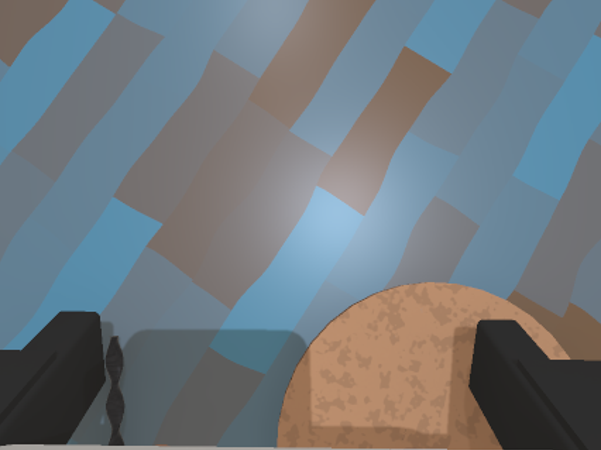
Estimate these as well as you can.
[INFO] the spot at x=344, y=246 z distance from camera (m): 0.14
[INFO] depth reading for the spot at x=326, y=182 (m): 0.14
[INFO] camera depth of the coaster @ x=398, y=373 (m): 0.13
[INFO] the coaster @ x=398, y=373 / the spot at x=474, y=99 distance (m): 0.08
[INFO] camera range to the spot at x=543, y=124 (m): 0.15
